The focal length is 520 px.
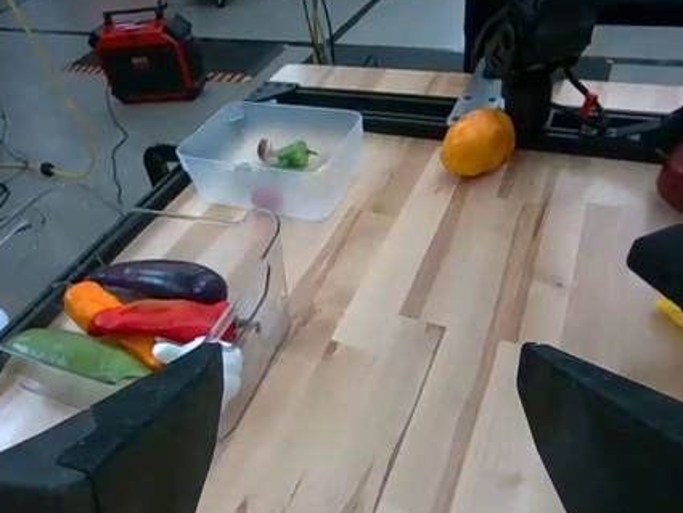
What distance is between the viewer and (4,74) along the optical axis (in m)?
3.626

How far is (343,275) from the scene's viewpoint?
499 mm

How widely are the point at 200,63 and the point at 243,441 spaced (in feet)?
9.695

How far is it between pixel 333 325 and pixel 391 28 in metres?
3.149

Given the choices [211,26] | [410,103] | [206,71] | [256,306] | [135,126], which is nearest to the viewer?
[256,306]

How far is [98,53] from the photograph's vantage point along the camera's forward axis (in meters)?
2.843

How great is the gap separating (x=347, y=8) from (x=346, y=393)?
3.645m

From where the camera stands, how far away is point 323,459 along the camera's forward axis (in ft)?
1.198

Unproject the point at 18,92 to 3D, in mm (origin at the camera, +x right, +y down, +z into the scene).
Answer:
(-2133, -1082, 3381)

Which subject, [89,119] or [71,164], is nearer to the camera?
[71,164]

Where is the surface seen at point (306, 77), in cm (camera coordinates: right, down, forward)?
(-5.6, -27.8, 82.1)

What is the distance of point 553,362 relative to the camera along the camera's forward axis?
3.69 inches

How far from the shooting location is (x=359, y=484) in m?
0.349

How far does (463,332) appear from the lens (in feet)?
1.421

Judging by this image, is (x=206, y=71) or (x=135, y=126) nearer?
(x=135, y=126)

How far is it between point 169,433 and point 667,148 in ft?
2.000

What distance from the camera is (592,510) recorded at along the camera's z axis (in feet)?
0.270

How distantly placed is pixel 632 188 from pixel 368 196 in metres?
0.271

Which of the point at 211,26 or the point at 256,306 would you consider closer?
the point at 256,306

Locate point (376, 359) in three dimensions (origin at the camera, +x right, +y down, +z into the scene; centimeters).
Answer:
(2.9, 8.4, 42.4)

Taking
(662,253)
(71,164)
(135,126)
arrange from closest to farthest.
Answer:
(662,253)
(71,164)
(135,126)

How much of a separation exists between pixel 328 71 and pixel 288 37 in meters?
2.864

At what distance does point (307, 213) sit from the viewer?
0.563m
